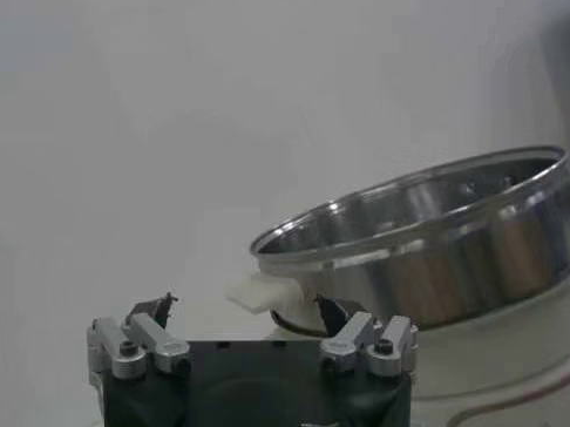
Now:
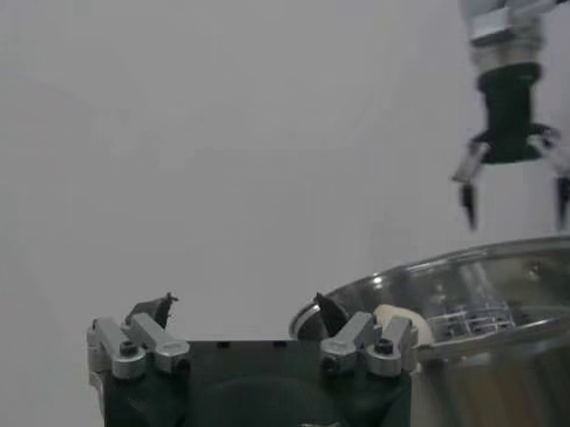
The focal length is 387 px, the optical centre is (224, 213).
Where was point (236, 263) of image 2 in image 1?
[200, 203]
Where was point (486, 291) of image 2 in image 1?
[430, 211]
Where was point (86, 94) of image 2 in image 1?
[35, 33]
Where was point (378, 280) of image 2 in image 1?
[334, 207]
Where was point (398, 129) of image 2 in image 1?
[354, 68]
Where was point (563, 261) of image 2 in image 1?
[494, 175]
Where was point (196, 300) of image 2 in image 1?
[163, 241]
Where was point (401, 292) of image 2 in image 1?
[356, 217]
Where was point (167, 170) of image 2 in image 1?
[126, 113]
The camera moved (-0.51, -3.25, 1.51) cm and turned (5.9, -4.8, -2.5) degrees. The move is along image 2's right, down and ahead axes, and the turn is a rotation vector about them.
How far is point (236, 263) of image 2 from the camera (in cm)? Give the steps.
In image 1: (200, 203)
Lens distortion: small
Corrected for the turn = (200, 203) rotated by (-5.9, 4.8, 2.5) degrees = (232, 243)
Parallax in y = 243 - 263 = -20 px
Pixels from centre = 243 - 213 = 30 px
Depth = (focal length · move down - pixels from centre · move ahead) / parallax = (387 · (-3.25) - 30 · 1.51) / (-20) = (-1257.75 - 45.3) / (-20) = -1303.05 / (-20) = 65.2 cm
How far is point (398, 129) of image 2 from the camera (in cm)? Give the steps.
In image 1: (354, 68)
Lens distortion: small
Corrected for the turn = (354, 68) rotated by (-5.9, 4.8, 2.5) degrees = (392, 114)
Parallax in y = 114 - 129 = -15 px
Pixels from centre = 114 - 213 = -99 px
Depth = (focal length · move down - pixels from centre · move ahead) / parallax = (387 · (-3.25) - (-99) · 1.51) / (-15) = (-1257.75 - (-149.49)) / (-15) = -1108.26 / (-15) = 73.9 cm
